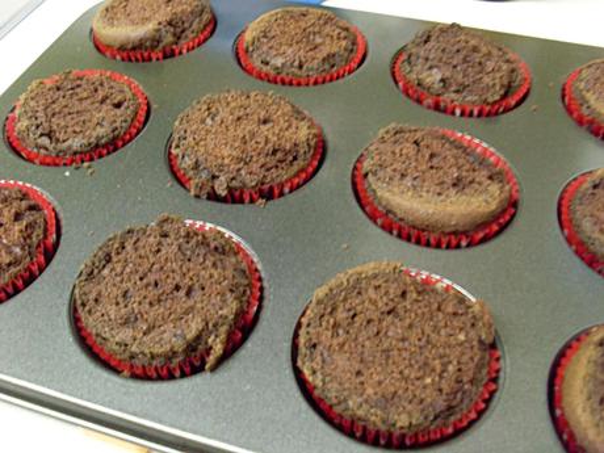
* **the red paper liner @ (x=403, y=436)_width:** 5.9 cm
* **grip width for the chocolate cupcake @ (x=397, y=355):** 6.7 cm
